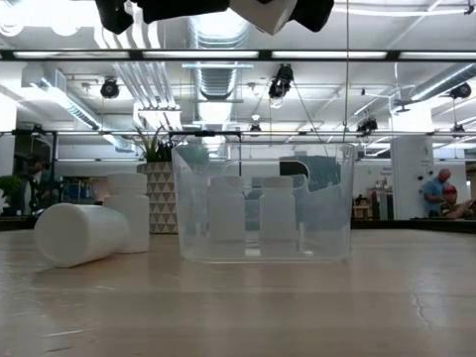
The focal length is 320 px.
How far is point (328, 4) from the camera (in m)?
0.347
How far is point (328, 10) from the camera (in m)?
0.346
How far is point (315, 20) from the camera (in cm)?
38.0
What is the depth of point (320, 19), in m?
0.354
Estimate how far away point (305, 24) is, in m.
0.381
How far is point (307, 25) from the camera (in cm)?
38.0
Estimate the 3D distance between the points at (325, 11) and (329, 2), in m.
0.010
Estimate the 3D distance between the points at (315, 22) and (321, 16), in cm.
2.9
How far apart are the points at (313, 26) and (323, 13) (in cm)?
2.9
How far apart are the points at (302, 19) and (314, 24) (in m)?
0.015
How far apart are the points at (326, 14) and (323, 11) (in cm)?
0.5
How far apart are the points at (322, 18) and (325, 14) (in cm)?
0.5
